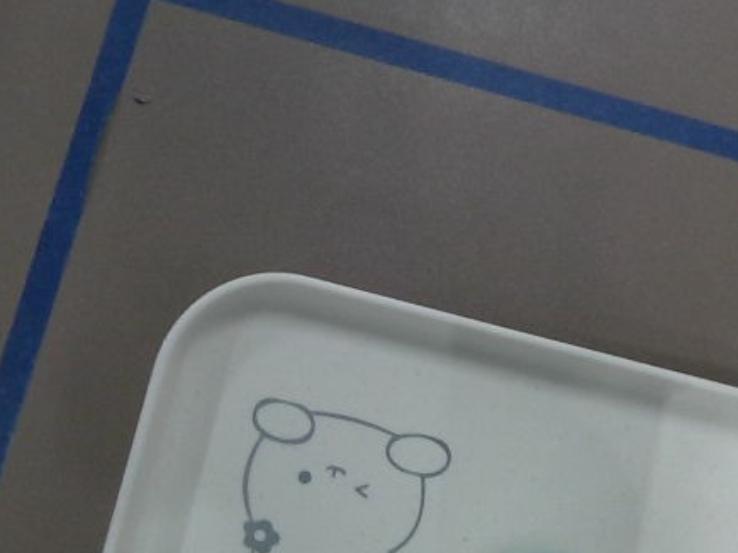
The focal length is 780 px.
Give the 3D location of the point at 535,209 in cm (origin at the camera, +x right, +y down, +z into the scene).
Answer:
(5.3, -2.1, 24.9)

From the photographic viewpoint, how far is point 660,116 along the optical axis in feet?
0.843

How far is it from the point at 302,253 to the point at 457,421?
6.9cm

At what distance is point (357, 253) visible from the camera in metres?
0.242

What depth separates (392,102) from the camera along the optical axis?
0.819 feet

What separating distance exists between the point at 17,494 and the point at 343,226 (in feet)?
0.406

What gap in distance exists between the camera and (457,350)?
0.237m

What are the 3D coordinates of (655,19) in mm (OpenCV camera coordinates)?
(95, -85, 261)

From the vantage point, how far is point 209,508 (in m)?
0.225

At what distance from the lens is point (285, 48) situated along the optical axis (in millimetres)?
249

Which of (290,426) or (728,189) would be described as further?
(728,189)

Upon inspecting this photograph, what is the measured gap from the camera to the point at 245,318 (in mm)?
232

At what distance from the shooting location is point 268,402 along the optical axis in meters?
0.231

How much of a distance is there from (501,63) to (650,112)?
0.051 m

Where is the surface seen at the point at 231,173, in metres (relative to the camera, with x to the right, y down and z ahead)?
(-0.042, -0.032, 0.242)

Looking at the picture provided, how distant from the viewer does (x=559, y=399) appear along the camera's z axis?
238mm

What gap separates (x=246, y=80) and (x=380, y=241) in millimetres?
66

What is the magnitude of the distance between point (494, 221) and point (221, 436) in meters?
0.107

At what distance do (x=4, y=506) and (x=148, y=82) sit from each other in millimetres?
133

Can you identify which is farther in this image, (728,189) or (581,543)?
(728,189)
